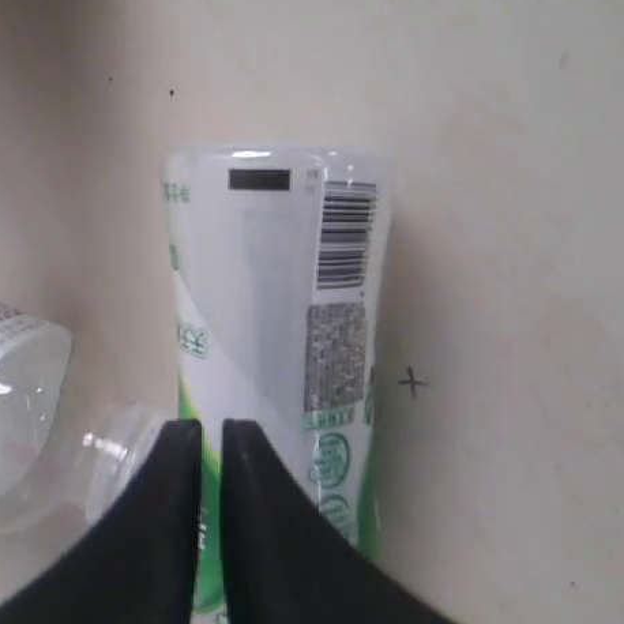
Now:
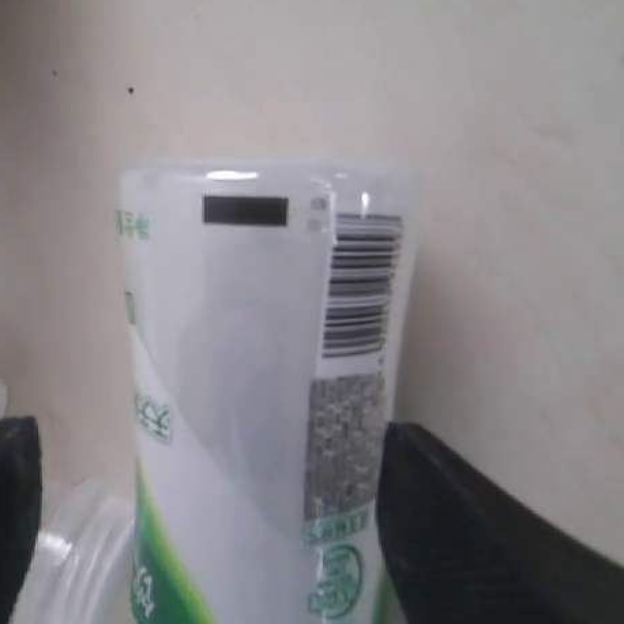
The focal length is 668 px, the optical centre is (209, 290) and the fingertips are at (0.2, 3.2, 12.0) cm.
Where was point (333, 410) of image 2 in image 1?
[325, 329]
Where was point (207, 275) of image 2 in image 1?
[232, 228]
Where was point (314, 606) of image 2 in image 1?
[312, 478]
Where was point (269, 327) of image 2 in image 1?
[277, 266]
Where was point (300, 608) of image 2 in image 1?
[301, 478]
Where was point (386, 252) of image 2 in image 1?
[364, 211]
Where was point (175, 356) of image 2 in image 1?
[208, 290]
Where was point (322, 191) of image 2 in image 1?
[316, 164]
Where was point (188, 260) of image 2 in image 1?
[218, 217]
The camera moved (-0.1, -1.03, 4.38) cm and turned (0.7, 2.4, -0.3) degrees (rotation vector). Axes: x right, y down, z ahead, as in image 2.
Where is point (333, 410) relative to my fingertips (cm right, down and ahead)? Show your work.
Same point in image 1: (325, 329)
Lens distortion: small
With the camera's turn undone = (325, 329) rotated by (-0.7, -2.4, 0.3) degrees = (296, 337)
Shift in y = 337 - 410 = -73 px
Pixels from centre = 337 - 290 = 47 px
Depth = (focal length · move down - pixels from centre · move ahead) / shift = (668 · (-1.03) - 47 · 4.38) / (-73) = (-688.04 - 205.86) / (-73) = -893.9 / (-73) = 12.2 cm
Right of the camera = (x - centre x) · depth / focal length = (333 - 209) · 12.2 / 668 = 2.3 cm
Down from the camera = (y - centre y) · depth / focal length = (410 - 290) · 12.2 / 668 = 2.2 cm
From the fingertips = (right, down, depth) - fingertips = (2.3, 2.2, 12.2) - (0.2, 3.2, 12.0) = (2.1, -1.0, 0.2) cm
If I closed now, would that point be between the fingertips? maybe
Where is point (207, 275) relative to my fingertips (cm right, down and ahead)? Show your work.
Same point in image 1: (232, 228)
Lens distortion: small
With the camera's turn undone = (232, 228) rotated by (-0.7, -2.4, 0.3) degrees = (204, 236)
Shift in y = 236 - 275 = -39 px
Pixels from centre = 236 - 290 = -54 px
Depth = (focal length · move down - pixels from centre · move ahead) / shift = (668 · (-1.03) - (-54) · 4.38) / (-39) = (-688.04 - (-236.52)) / (-39) = -451.52 / (-39) = 11.6 cm
Right of the camera = (x - centre x) · depth / focal length = (207 - 209) · 11.6 / 668 = 0.0 cm
Down from the camera = (y - centre y) · depth / focal length = (275 - 290) · 11.6 / 668 = -0.3 cm
From the fingertips = (right, down, depth) - fingertips = (0.0, -0.3, 11.6) - (0.2, 3.2, 12.0) = (-0.2, -3.5, -0.4) cm
If I closed now, would that point be between the fingertips? no
